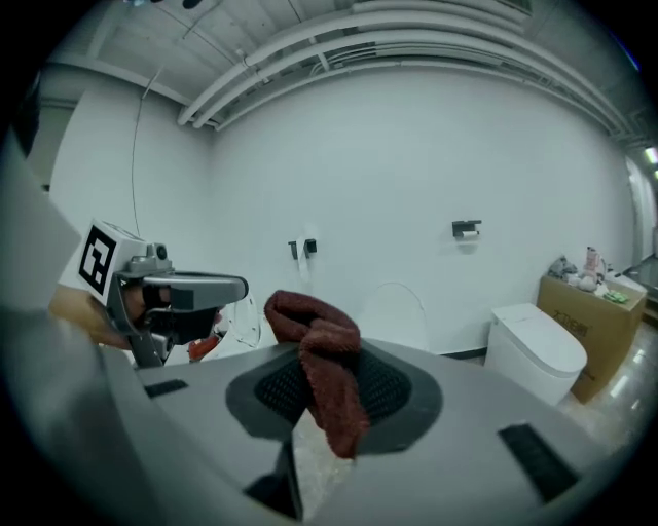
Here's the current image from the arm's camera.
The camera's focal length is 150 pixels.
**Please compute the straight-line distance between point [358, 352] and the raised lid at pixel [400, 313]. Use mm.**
Roughly 747 mm.

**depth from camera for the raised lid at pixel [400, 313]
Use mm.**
Roughly 724 mm.

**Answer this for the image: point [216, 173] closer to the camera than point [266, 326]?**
Nope.

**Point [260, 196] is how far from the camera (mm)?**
Roughly 1206 mm.

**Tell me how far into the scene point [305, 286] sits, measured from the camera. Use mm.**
Roughly 1220 mm.

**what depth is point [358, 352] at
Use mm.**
Roughly 81 mm.

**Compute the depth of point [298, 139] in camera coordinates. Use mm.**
Roughly 1040 mm.

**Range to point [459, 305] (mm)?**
Roughly 925 mm.

